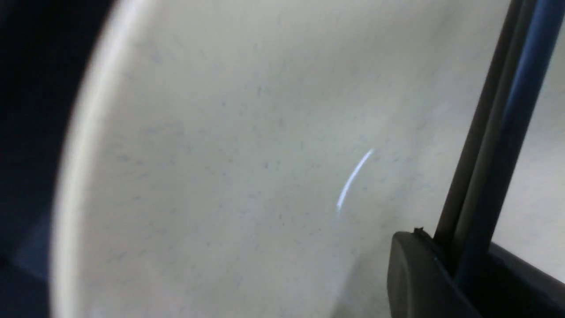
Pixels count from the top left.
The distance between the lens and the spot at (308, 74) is 11.4 centimeters.
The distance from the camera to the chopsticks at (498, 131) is 8.6 centimeters.
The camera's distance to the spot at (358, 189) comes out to 14.6 centimeters.
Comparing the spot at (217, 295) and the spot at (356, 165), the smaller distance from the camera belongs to the spot at (217, 295).
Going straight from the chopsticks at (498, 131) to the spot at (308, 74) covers 5.2 centimeters.
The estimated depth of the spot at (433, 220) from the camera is 15.4 centimeters.
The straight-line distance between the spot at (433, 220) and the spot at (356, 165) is 3.9 centimeters.
